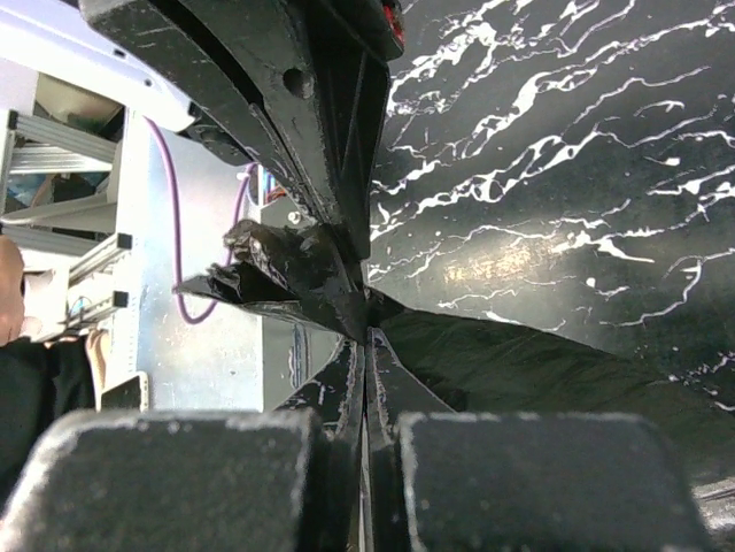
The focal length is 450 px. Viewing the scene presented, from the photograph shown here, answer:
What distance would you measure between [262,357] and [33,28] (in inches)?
13.89

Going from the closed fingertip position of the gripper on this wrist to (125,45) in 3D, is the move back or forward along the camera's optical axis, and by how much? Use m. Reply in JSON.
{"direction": "back", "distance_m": 0.028}

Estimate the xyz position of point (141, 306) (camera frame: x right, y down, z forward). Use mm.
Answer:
(-383, 43, 744)

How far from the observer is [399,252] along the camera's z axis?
41.8cm

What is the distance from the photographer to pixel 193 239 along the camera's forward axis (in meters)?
0.66

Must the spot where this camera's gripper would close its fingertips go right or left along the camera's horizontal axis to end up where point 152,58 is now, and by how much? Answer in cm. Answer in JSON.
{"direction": "left", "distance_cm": 6.0}

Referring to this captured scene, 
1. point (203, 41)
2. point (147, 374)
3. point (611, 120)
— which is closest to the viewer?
point (203, 41)

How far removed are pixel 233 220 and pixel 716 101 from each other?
0.51m

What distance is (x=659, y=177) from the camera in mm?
289

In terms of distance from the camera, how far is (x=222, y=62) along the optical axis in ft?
0.42

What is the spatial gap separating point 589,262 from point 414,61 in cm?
26.4

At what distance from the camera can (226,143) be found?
0.42m

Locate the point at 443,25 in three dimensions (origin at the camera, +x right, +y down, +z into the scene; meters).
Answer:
(0.068, -0.241, 0.422)

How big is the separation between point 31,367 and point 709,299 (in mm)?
1187

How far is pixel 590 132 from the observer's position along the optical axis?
0.32 metres

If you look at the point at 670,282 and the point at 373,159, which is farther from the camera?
the point at 670,282

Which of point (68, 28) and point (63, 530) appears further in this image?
point (68, 28)

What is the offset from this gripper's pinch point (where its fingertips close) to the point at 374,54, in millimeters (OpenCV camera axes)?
(3, -106, 22)

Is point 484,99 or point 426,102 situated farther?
point 426,102

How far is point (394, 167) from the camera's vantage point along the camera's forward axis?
0.44m

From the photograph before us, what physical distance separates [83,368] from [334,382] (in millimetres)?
1188

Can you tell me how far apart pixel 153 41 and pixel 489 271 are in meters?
0.29

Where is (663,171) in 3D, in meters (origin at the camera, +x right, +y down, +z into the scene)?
(0.188, -0.070, 0.288)

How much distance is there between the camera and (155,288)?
719 mm

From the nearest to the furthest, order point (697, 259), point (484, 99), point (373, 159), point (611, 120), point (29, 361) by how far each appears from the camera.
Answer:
point (373, 159) → point (697, 259) → point (611, 120) → point (484, 99) → point (29, 361)

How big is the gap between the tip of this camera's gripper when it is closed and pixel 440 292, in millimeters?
242

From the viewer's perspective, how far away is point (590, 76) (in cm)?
32.7
